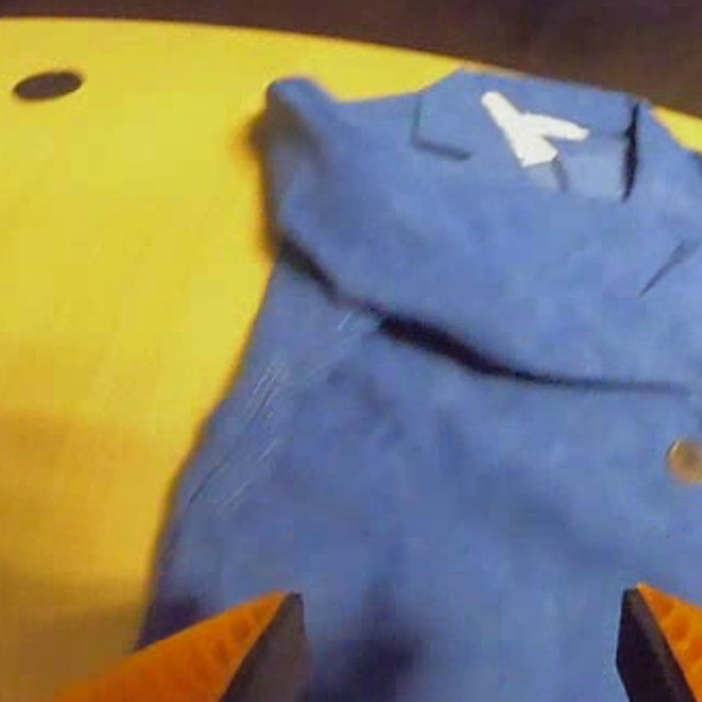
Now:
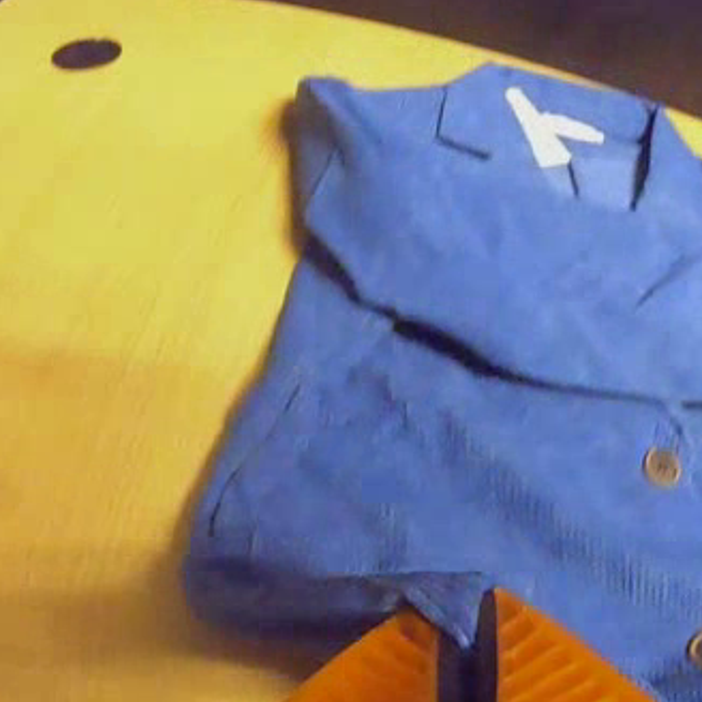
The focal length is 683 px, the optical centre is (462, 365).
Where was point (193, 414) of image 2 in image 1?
[168, 431]
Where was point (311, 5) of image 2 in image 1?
[274, 27]
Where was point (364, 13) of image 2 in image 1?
[330, 31]
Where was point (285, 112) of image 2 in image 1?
[254, 124]
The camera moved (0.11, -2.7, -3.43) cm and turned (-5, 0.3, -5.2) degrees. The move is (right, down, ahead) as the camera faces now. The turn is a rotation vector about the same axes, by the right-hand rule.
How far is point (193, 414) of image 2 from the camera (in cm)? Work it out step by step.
Same point in image 1: (168, 431)
Lens distortion: too large to triangulate
Estimated depth ≈ 27.8 cm
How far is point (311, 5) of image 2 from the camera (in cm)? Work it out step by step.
Same point in image 1: (274, 27)
Lens distortion: too large to triangulate
Estimated depth ≈ 47.2 cm
